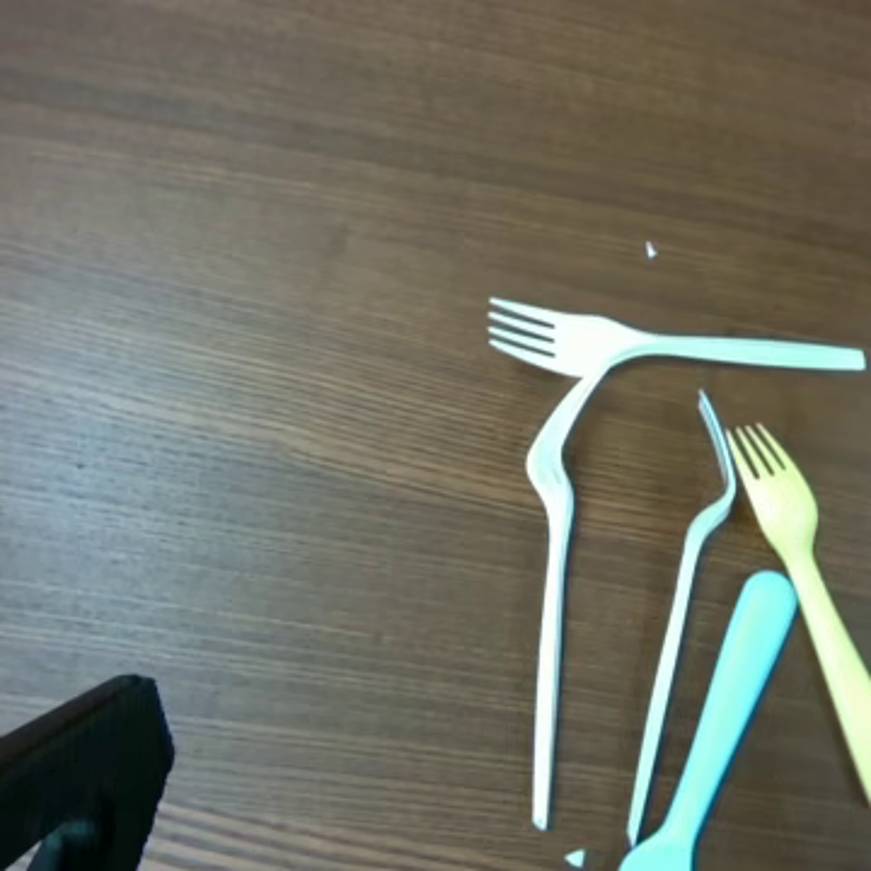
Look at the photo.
A pointer held at the white fork at <567, 342> should indicate the yellow utensil at <780, 497>. Which way in the image does it aim horizontally, right or left?
[1] left
[2] right
[2] right
Assuming the lens faces north, is the yellow utensil at <780, 497> west or east of the white fork at <567, 342>?
[1] west
[2] east
[2] east
